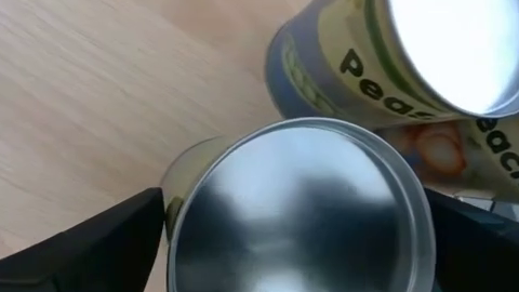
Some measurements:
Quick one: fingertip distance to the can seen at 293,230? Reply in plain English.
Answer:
About 18 millimeters.
